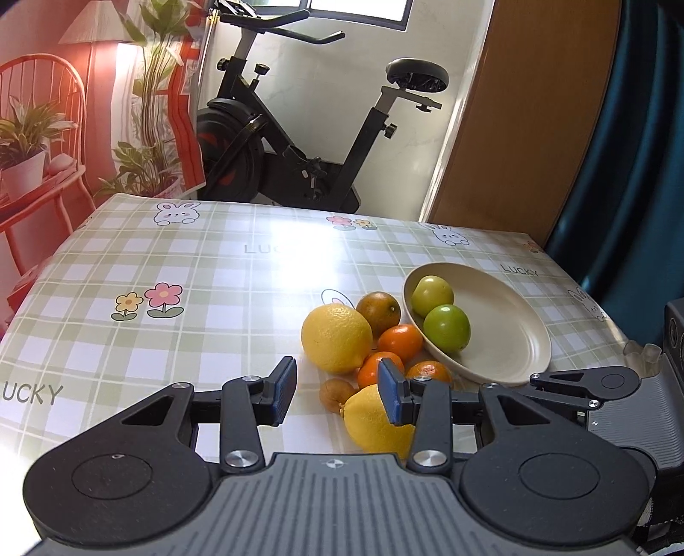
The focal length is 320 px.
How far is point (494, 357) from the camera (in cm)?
30.7
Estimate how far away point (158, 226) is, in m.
0.387
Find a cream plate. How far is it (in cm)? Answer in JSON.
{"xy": [509, 346], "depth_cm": 32.3}
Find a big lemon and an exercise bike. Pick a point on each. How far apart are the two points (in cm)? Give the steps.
Big lemon: pixel (336, 335), depth ≈ 23.6 cm
Exercise bike: pixel (234, 122), depth ≈ 102.3 cm
Gap across the image ≈ 74.7 cm
Depth gap = 102.3 - 23.6 = 78.7 cm
Distance = √(gap across the image² + depth gap²) = √(74.7² + 78.7²) = 108.5 cm
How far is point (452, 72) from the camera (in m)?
0.972
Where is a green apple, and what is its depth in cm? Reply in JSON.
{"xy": [447, 325], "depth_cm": 27.9}
